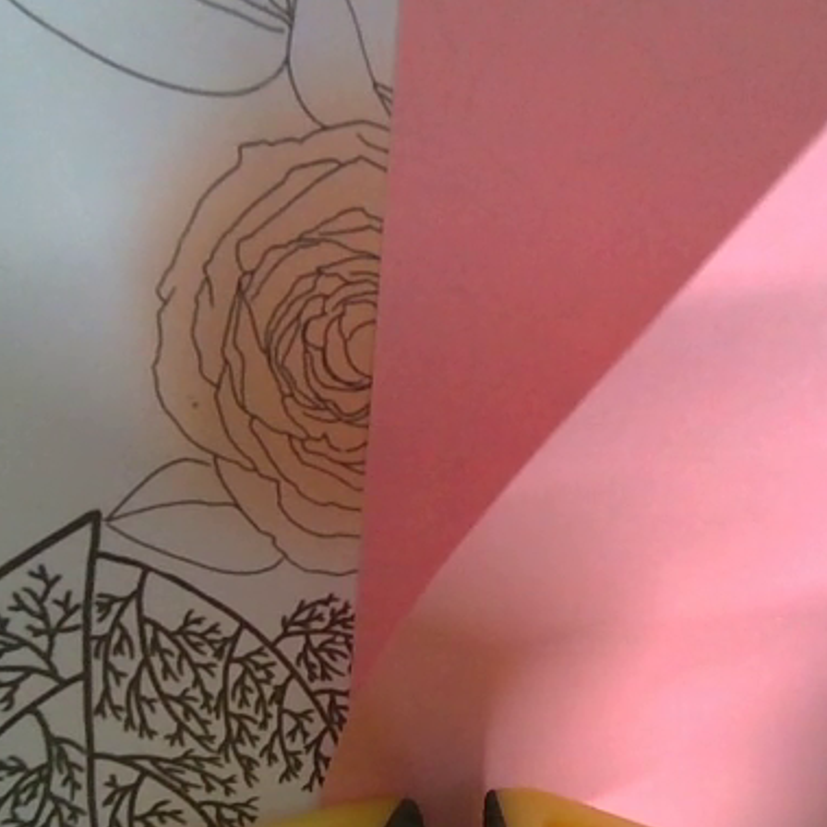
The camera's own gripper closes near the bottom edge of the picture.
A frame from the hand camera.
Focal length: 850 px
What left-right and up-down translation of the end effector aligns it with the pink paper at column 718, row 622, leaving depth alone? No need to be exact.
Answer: 3 cm to the right and 2 cm up in the end effector's frame.
